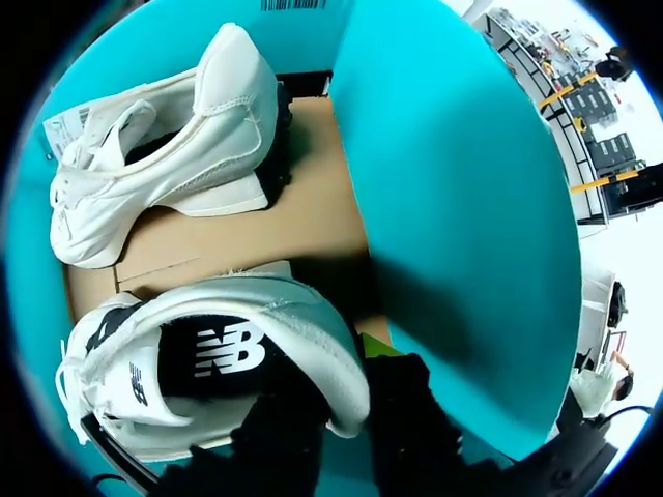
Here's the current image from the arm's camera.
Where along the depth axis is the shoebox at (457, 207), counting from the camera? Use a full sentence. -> The distance from the camera to the shoebox at (457, 207) is 7.3 cm.
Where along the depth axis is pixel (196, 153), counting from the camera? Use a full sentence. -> The distance from the camera to pixel (196, 153) is 7.7 cm.
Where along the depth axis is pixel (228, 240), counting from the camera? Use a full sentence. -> The distance from the camera to pixel (228, 240) is 15.2 cm.
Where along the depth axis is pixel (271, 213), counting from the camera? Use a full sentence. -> The distance from the camera to pixel (271, 213) is 16.0 cm.
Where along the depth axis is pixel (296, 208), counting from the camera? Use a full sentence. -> The distance from the camera to pixel (296, 208) is 16.4 cm.
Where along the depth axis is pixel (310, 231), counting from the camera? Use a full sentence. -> The distance from the camera to pixel (310, 231) is 16.5 cm.
